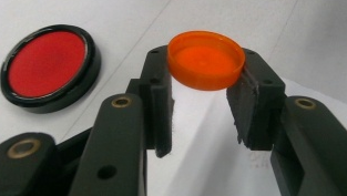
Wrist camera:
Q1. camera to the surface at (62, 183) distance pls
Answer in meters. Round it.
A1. 0.06m

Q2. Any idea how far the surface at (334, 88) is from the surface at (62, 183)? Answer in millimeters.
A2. 150mm

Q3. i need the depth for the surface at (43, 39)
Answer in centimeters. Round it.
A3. 18cm

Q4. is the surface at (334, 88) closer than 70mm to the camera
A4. no

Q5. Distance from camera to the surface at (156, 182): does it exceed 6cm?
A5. yes

